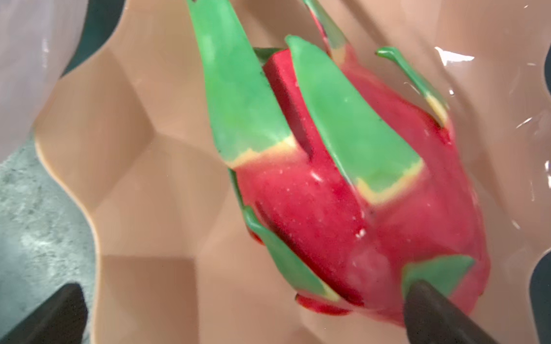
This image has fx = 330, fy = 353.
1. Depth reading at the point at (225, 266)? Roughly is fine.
192 mm
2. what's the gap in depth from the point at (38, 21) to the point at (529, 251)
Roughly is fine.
90 mm
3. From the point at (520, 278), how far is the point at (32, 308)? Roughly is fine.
270 mm
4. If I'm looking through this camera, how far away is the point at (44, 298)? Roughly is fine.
196 mm
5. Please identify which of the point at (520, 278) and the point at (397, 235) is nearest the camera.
the point at (397, 235)
